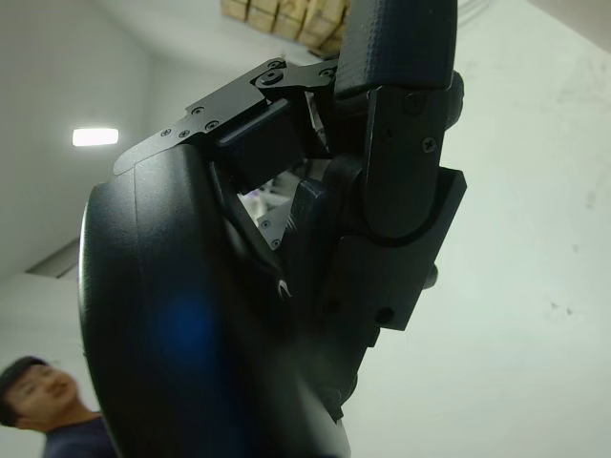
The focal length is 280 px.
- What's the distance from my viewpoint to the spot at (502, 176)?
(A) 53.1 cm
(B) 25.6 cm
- B
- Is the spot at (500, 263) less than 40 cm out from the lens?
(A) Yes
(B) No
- A
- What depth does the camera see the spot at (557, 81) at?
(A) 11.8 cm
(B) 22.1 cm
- B
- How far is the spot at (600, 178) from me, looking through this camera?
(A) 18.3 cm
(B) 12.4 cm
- A
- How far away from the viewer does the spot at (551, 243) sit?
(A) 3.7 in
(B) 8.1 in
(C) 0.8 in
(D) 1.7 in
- B
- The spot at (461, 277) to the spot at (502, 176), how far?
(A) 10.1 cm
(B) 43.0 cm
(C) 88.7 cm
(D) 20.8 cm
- A
